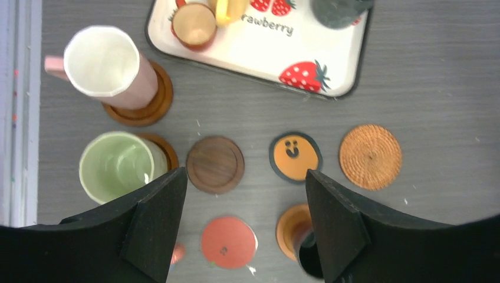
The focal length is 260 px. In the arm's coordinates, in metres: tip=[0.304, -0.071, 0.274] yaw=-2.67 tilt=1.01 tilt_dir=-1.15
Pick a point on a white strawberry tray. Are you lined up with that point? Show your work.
White strawberry tray: at (276, 46)
Going straight down, the gripper lands at: (233, 175)
Error right in the picture ≈ 0.071 m
Error up in the picture ≈ 0.213 m
Picture right, in the arm's axes = (cos(yaw), sin(yaw)) = (cos(-2.67), sin(-2.67)) = (-0.891, -0.454)
Picture up, in the arm's axes = (-sin(yaw), cos(yaw)) = (0.454, -0.891)
Move = error right × picture right + error up × picture up = 0.071 × (-0.891, -0.454) + 0.213 × (0.454, -0.891) = (0.033, -0.222) m
New position = tip + move = (0.304, -0.071) + (0.033, -0.222) = (0.337, -0.293) m
Length of the move = √(0.033² + (-0.222)²) = 0.224 m
Lined up (within 0.02 m)? 0.224 ≥ 0.02, so no
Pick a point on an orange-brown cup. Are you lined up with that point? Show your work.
Orange-brown cup: at (193, 20)
Going straight down, the gripper lands at: (233, 175)
Error right in the picture ≈ -0.060 m
Error up in the picture ≈ 0.221 m
Picture right, in the arm's axes = (cos(yaw), sin(yaw)) = (cos(-2.67), sin(-2.67)) = (-0.891, -0.454)
Picture up, in the arm's axes = (-sin(yaw), cos(yaw)) = (0.454, -0.891)
Move = error right × picture right + error up × picture up = -0.060 × (-0.891, -0.454) + 0.221 × (0.454, -0.891) = (0.154, -0.170) m
New position = tip + move = (0.304, -0.071) + (0.154, -0.170) = (0.458, -0.241) m
Length of the move = √(0.154² + (-0.170)²) = 0.229 m
Lined up (within 0.02 m)? 0.229 ≥ 0.02, so no
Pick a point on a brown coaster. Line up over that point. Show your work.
Brown coaster: at (370, 155)
Going straight down, the gripper lands at: (233, 175)
Error right in the picture ≈ 0.227 m
Error up in the picture ≈ 0.033 m
Picture right, in the arm's axes = (cos(yaw), sin(yaw)) = (cos(-2.67), sin(-2.67)) = (-0.891, -0.454)
Picture up, in the arm's axes = (-sin(yaw), cos(yaw)) = (0.454, -0.891)
Move = error right × picture right + error up × picture up = 0.227 × (-0.891, -0.454) + 0.033 × (0.454, -0.891) = (-0.187, -0.132) m
New position = tip + move = (0.304, -0.071) + (-0.187, -0.132) = (0.117, -0.203) m
Length of the move = √((-0.187)² + (-0.132)²) = 0.229 m
Already lined up (within 0.02 m)? 0.229 ≥ 0.02, so no
